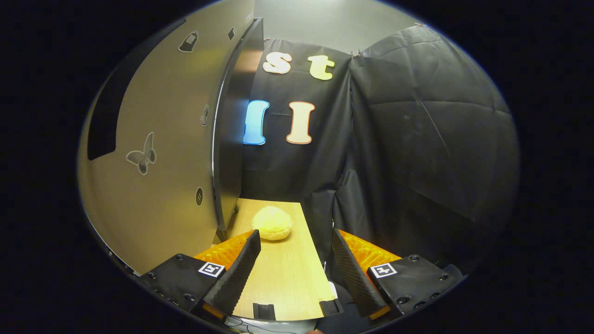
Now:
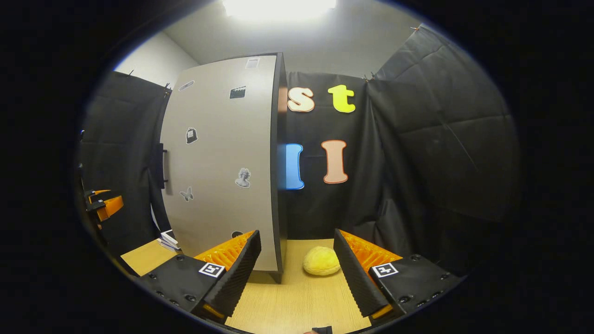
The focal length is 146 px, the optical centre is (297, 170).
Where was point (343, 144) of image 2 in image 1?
[312, 106]
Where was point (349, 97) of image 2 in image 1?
[329, 66]
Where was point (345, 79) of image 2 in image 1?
[330, 51]
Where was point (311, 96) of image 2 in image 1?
[289, 61]
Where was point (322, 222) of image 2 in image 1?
[278, 183]
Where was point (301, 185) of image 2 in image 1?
[262, 141]
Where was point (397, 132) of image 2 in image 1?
[369, 104]
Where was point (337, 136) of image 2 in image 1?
[307, 99]
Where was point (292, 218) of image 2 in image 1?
[247, 175]
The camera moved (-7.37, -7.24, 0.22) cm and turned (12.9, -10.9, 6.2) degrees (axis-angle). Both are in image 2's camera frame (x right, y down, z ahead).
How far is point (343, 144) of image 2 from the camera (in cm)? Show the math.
Match in image 1: (312, 106)
Lens distortion: too large to triangulate
Depth by eye ≈ 90.4 cm
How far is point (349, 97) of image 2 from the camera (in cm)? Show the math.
Match in image 1: (329, 66)
Lens distortion: too large to triangulate
Depth by eye ≈ 90.5 cm
